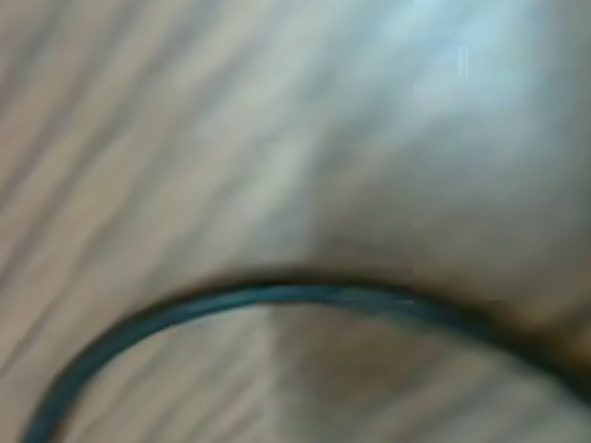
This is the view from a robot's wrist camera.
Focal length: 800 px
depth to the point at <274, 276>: 14.0 centimetres
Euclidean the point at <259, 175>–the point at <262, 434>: 4.9 centimetres
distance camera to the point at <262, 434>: 14.9 centimetres
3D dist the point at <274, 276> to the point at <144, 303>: 2.7 centimetres
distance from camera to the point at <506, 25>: 11.6 centimetres
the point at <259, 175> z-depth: 13.6 centimetres
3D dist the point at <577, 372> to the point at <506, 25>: 5.6 centimetres
